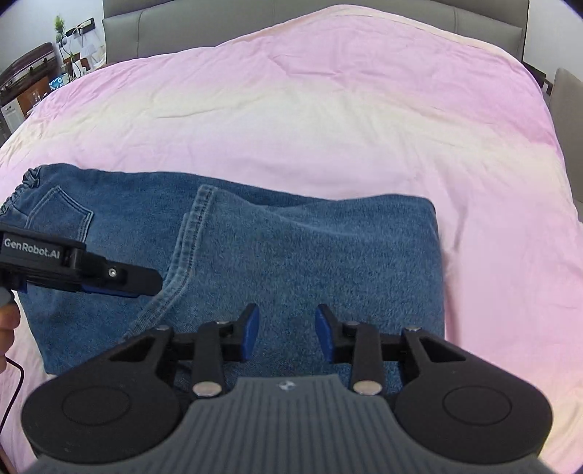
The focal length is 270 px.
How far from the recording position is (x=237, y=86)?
0.506 meters

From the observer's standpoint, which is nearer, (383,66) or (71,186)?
(71,186)

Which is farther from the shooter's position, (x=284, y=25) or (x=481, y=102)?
(x=284, y=25)

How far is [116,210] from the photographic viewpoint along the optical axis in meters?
0.302

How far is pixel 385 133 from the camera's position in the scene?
385 millimetres

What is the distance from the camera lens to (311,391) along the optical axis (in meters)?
0.056

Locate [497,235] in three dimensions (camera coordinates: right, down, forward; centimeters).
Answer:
(25.0, -1.4, 26.5)

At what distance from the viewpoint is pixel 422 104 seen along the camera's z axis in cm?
44.1

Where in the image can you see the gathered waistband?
(26, 186)

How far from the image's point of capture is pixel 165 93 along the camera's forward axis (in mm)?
519

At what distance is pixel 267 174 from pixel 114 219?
0.207m

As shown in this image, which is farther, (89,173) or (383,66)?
(383,66)

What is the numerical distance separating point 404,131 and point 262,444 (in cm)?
45.6

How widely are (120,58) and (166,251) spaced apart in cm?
140.7

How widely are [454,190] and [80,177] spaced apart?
1.869 feet

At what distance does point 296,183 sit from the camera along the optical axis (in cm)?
32.2

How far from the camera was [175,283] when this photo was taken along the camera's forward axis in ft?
0.778

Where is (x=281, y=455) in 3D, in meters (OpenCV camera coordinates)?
(-0.002, 0.037, 0.038)
